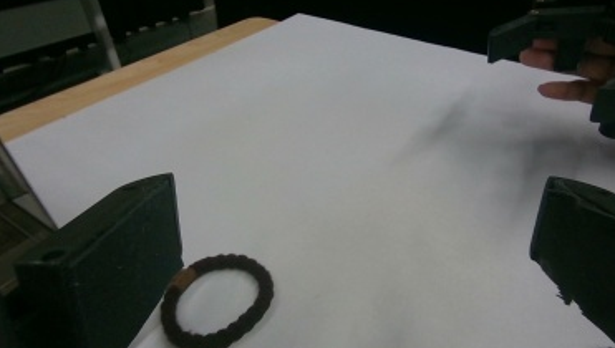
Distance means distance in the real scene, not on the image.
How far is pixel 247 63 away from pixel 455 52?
0.284 meters

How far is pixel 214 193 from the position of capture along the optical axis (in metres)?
0.281

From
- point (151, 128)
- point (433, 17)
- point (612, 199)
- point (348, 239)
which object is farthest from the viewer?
point (433, 17)

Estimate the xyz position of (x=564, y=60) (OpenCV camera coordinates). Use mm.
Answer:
(204, -90, 275)

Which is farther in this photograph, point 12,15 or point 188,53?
point 12,15

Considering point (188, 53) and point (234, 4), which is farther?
point (234, 4)

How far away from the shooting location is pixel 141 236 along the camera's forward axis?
7.3 cm

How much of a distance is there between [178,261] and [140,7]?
2.289 metres

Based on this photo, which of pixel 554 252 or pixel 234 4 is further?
pixel 234 4

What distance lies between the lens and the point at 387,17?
929 millimetres

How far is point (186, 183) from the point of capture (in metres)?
0.289

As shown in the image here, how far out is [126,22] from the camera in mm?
1963

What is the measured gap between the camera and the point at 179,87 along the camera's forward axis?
0.408m

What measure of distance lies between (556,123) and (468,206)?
0.574 feet

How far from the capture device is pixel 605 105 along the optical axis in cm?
19.5

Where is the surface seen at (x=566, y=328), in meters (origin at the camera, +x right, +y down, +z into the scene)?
(0.147, 0.088, 0.196)

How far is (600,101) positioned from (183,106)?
1.135 feet

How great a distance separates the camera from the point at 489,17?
77.2 centimetres

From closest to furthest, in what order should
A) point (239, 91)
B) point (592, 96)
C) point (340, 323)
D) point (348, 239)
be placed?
point (340, 323) < point (348, 239) < point (592, 96) < point (239, 91)

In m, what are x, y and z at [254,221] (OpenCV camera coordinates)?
(-0.037, 0.034, 0.258)

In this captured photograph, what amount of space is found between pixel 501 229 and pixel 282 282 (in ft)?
0.523

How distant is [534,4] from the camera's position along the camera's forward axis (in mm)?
284

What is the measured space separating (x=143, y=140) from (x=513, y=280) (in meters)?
0.316
